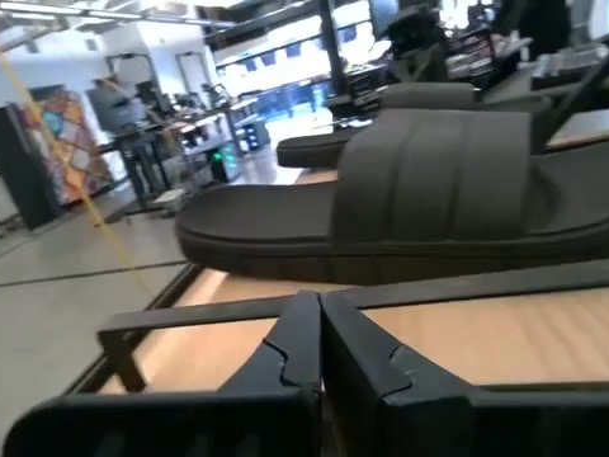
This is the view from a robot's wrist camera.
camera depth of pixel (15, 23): 444 cm
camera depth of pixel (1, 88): 452 cm
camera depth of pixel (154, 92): 494 cm
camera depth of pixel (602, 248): 15 cm
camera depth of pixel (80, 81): 490 cm
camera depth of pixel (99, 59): 496 cm
